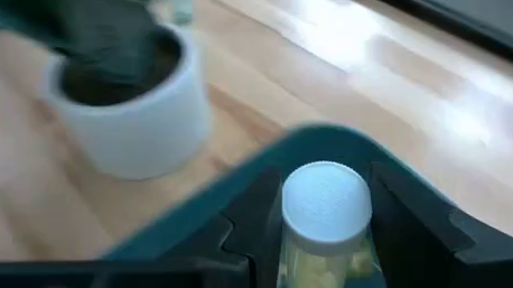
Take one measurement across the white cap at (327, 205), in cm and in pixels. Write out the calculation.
Real size: about 2.5 cm
Opposite edges: (327, 161), (327, 254)
Apparent size = 254 - 161 = 93 px
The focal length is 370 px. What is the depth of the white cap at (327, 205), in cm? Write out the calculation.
Depth = focal length * real size / apparent size = 370 * 2.5 / 93 = 9.9 cm
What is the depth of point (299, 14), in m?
0.411
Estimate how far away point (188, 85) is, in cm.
23.7
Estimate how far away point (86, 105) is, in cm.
22.3
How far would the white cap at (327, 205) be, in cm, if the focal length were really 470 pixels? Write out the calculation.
Depth = focal length * real size / apparent size = 470 * 2.5 / 93 = 12.6 cm
